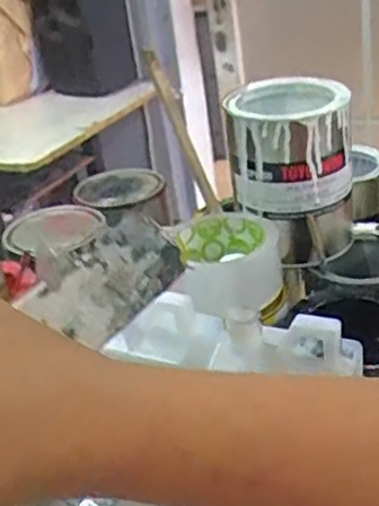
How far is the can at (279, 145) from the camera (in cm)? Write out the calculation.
Opposite edges: (286, 77), (286, 215)
True size ~ 12.2 cm
Apparent size = 215 - 77 = 138 px
Focal length ~ 700 px
Depth = focal length * true size / apparent size = 700 * 12.2 / 138 = 61.9 cm
